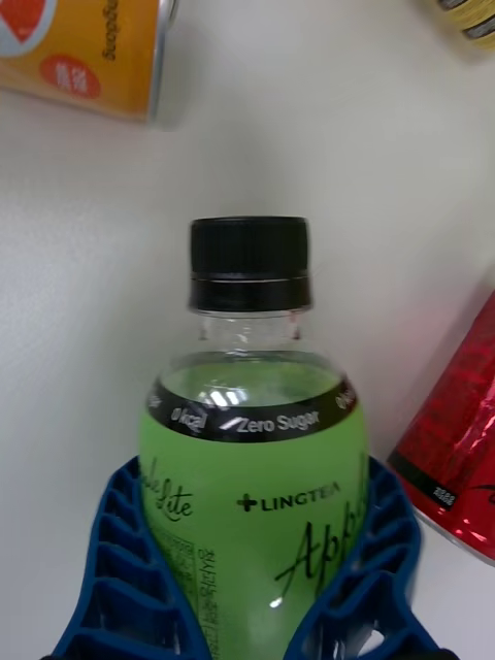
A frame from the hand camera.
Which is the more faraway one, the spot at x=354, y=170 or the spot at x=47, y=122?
the spot at x=354, y=170
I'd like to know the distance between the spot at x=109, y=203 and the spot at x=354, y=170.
approx. 9.2 cm
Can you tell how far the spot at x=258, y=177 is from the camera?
approx. 14.7 cm
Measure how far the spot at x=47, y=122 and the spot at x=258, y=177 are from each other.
approx. 7.1 cm
